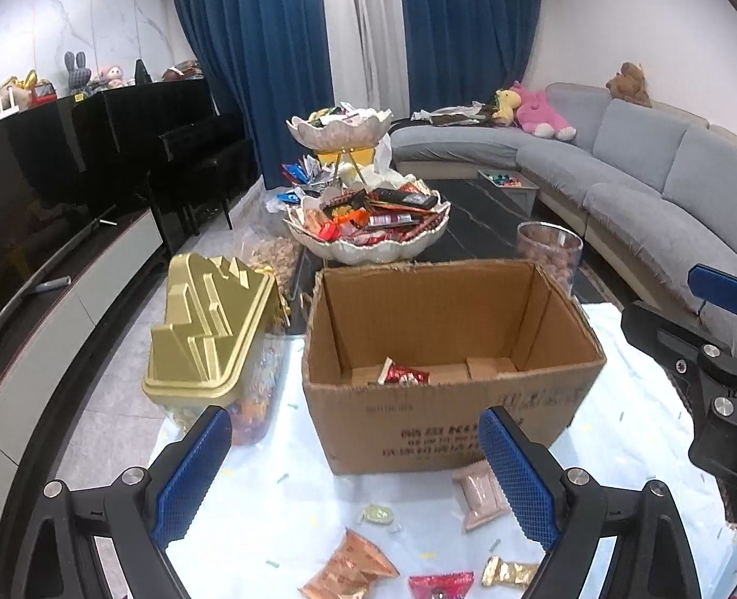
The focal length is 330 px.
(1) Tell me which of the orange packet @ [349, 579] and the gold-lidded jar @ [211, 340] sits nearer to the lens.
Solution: The orange packet
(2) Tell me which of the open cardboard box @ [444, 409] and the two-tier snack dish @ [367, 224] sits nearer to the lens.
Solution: The open cardboard box
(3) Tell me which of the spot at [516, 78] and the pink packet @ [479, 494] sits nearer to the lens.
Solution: The pink packet @ [479, 494]
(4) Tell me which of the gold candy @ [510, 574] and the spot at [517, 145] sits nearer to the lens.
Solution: The gold candy @ [510, 574]
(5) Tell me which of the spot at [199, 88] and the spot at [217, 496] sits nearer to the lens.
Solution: The spot at [217, 496]
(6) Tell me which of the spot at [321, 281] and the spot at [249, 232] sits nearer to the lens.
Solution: The spot at [321, 281]
